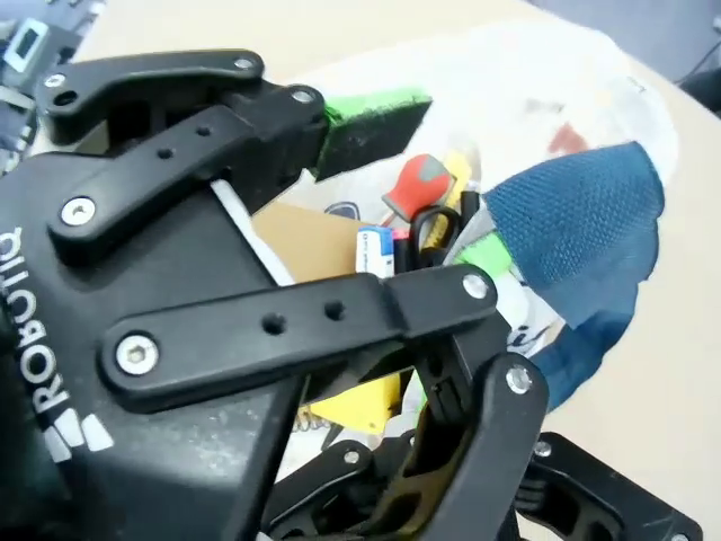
the point at (656, 437) depth: 277 mm
nearest to cam (the point at (488, 469)|the point at (688, 407)): the point at (488, 469)
the point at (598, 437) observed depth: 285 mm
the point at (557, 424) depth estimate: 285 mm
